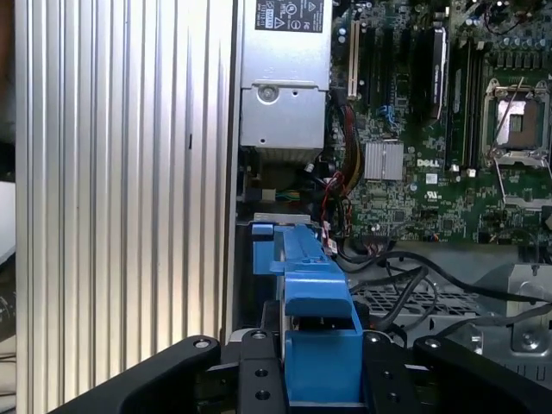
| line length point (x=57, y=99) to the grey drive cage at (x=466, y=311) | 20.5 in. |
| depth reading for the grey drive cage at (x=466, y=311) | 13.3 in. |
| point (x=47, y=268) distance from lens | 16.5 in. |
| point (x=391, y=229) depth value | 15.8 in. |
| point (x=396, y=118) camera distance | 15.5 in. |
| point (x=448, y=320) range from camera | 12.7 in. |
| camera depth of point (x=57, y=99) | 16.3 in. |
